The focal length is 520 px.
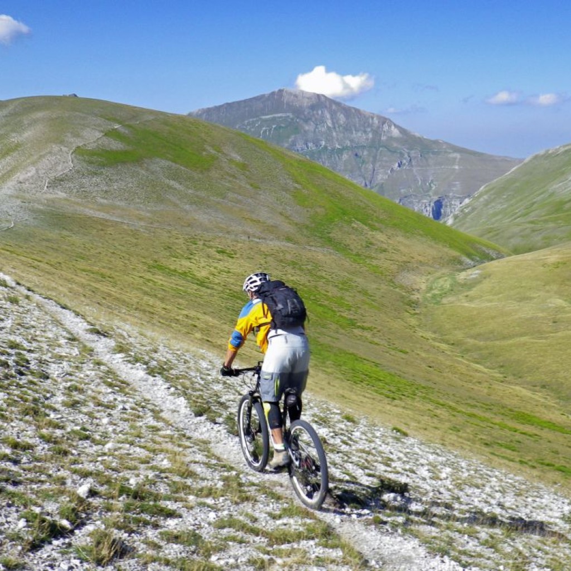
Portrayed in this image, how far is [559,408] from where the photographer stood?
159ft

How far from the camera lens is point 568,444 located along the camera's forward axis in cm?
3816

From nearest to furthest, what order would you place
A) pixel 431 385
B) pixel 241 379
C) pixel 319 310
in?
pixel 241 379
pixel 431 385
pixel 319 310

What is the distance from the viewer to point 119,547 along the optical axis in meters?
8.59

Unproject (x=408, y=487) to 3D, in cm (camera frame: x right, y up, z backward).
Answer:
(352, -576, -1478)

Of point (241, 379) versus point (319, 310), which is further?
point (319, 310)

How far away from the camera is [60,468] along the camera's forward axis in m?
11.0

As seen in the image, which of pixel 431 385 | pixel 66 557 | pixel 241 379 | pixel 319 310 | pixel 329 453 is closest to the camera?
pixel 66 557

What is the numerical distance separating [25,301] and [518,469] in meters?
26.4

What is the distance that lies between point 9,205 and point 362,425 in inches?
2673

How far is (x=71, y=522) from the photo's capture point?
9047 millimetres

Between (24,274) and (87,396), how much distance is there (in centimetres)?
2177

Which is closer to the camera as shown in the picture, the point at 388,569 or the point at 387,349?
the point at 388,569

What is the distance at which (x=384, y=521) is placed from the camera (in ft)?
37.5

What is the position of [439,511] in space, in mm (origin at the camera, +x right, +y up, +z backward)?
(3961, -5794, -13281)

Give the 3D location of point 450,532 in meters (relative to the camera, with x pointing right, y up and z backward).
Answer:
(3.73, -5.59, -11.70)

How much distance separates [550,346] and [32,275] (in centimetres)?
5543

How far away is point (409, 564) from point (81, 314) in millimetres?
23903

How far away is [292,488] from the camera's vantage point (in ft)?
40.0

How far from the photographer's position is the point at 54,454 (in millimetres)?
11664

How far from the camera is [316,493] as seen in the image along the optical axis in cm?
1096

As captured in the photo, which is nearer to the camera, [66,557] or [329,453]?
[66,557]

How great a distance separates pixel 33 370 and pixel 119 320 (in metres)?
13.7
